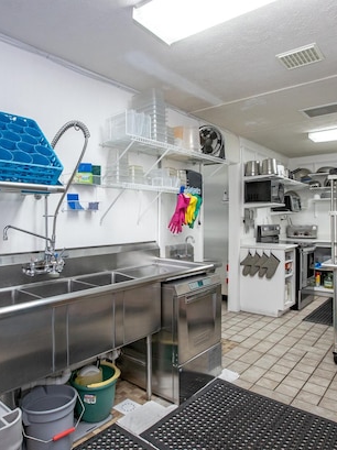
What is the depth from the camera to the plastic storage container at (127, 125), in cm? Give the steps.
Opposite edges: (104, 126), (151, 124)
Actual size across the line of sight ≈ 38.2 cm
Apparent size = √((151 − 104)² + (126 − 124)²) = 47 px
Focal length ≈ 330 px
Depth = focal length × actual size / apparent size = 330 × 38.2 / 47 = 268.2 cm
